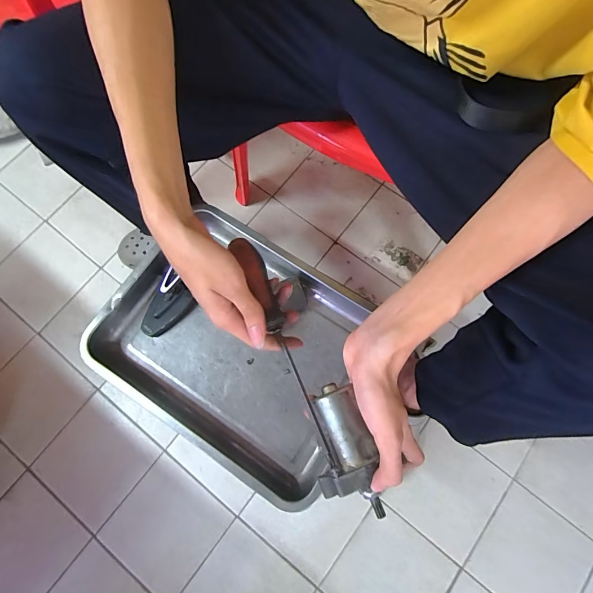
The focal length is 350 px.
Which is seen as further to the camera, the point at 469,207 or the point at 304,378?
the point at 304,378

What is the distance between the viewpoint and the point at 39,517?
71.7 centimetres

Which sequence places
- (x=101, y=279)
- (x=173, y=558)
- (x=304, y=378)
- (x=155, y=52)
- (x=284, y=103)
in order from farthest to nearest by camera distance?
1. (x=101, y=279)
2. (x=173, y=558)
3. (x=304, y=378)
4. (x=284, y=103)
5. (x=155, y=52)

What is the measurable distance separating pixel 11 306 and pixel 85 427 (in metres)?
0.350

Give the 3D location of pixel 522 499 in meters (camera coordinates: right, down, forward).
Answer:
(0.464, 0.417, 0.712)

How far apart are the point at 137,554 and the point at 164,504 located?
9.9 cm

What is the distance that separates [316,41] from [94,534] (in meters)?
0.925

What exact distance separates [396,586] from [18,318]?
101.0 centimetres

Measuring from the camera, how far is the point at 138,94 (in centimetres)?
28.5

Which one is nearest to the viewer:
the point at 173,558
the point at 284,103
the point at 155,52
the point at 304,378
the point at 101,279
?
the point at 155,52

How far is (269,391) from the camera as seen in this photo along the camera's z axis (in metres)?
0.511

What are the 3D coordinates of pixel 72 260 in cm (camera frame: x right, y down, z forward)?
(-54.6, -8.9, 84.7)

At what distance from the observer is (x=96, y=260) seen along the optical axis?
2.777ft

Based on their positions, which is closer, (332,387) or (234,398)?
(332,387)

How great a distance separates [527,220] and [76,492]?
901 millimetres

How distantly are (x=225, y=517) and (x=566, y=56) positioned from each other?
849 mm

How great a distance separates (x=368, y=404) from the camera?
0.276 metres

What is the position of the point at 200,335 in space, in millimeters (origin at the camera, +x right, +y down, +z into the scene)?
(-147, 60, 533)

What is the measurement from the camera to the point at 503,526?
698 mm

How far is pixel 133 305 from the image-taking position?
1.740 ft

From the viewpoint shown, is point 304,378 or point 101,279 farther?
point 101,279

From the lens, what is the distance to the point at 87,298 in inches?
32.68

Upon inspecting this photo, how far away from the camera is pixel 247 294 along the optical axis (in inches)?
11.90
